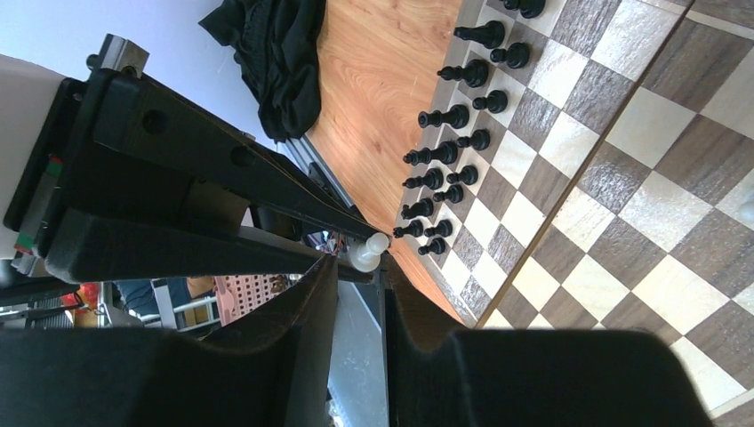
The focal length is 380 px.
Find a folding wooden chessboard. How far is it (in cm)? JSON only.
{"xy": [600, 240], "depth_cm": 21.8}
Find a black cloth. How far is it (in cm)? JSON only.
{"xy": [268, 28], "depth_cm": 58.0}
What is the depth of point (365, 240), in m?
0.172
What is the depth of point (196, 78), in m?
0.695
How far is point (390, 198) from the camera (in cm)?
47.4
